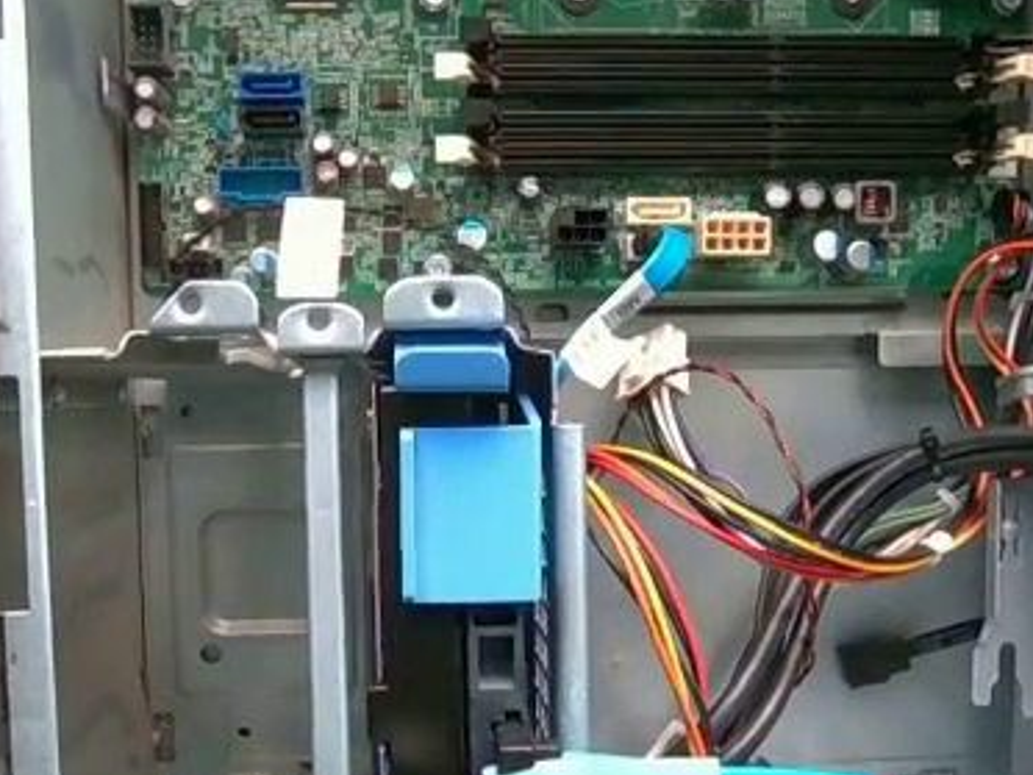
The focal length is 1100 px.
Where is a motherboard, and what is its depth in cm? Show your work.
Pixel: (540, 29)
Edge pixels: (131, 45), (1026, 45)
Apparent size = 1026 - 131 = 895 px
Real size ≈ 23.5 cm
Distance from the camera = focal length · real size / apparent size = 1100 · 23.5 / 895 = 28.9 cm
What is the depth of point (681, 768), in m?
0.16
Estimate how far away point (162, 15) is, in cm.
27.9
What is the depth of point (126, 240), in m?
0.29
